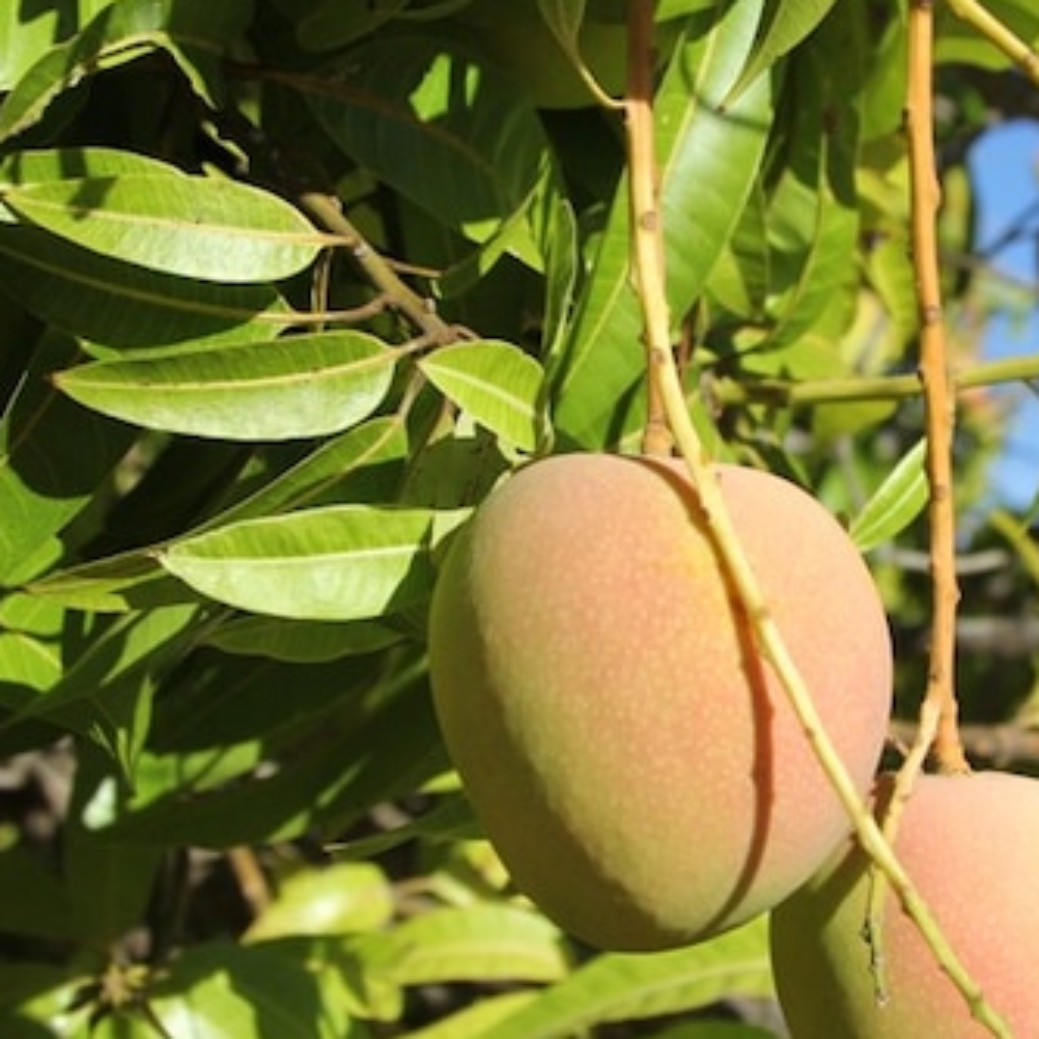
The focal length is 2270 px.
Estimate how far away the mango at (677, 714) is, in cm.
58.9
